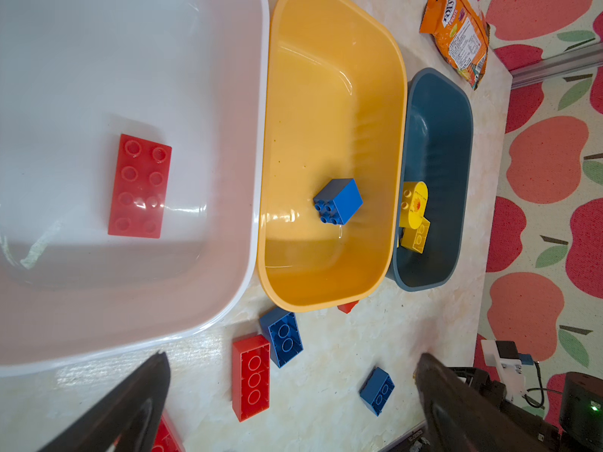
[request] If the blue lego at (339, 201) is struck on the side facing away from the red lego at (139, 185), which way does it get knocked from the camera's view, right or left?
A: right
B: left
[reply] B
[request] If the red lego at (139, 185) tows the blue lego at (339, 201) behind it, which way is the pair heading in the image, left or right?
A: left
B: right
[reply] A
